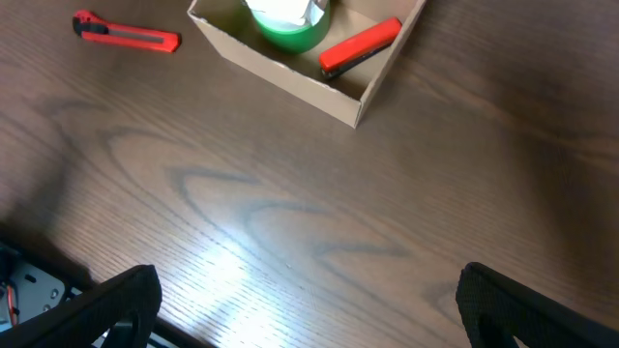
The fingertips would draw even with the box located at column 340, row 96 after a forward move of 21 cm.
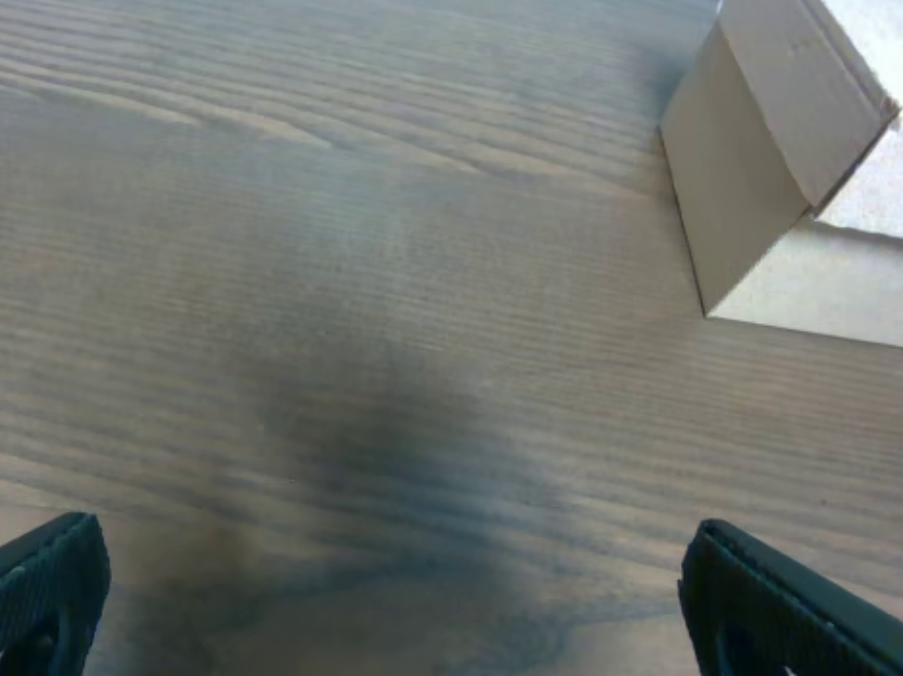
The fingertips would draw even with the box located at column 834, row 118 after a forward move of 14 cm.
